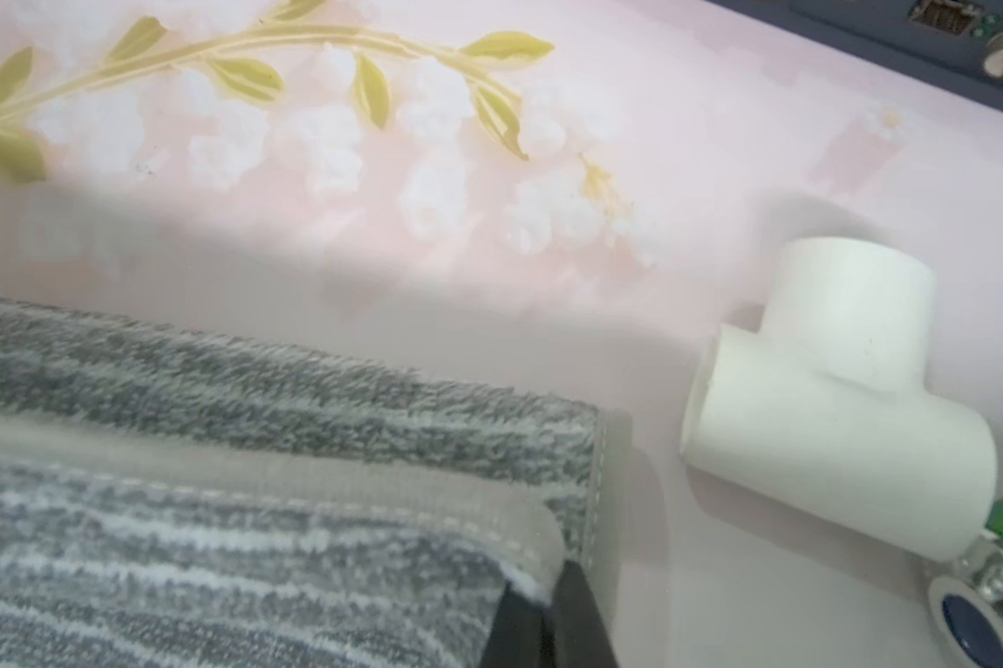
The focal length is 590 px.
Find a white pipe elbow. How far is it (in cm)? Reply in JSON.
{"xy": [818, 421], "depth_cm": 12.9}
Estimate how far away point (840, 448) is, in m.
0.127
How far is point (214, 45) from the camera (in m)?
0.203
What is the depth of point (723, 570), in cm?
15.3
